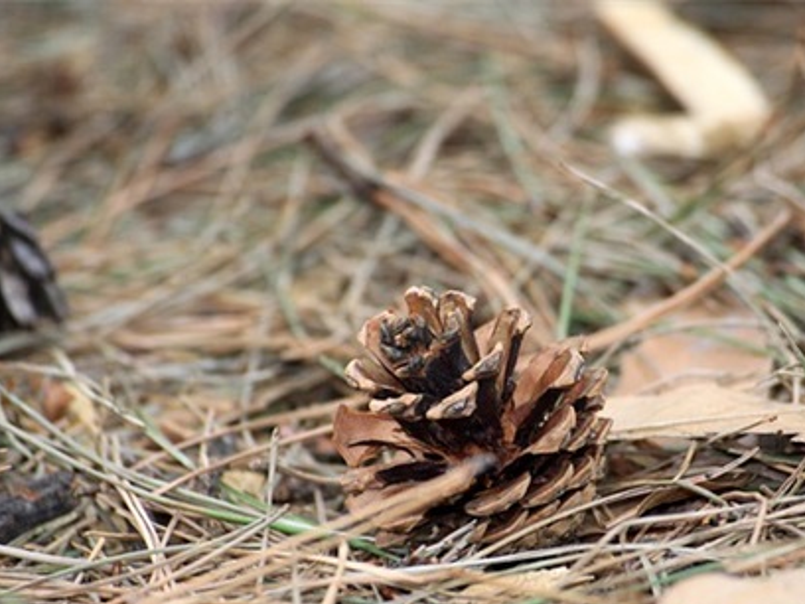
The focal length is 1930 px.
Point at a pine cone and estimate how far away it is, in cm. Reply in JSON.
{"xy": [470, 419], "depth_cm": 34.3}
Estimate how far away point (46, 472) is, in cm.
38.5
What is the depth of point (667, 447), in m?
0.372
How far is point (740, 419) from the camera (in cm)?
36.0
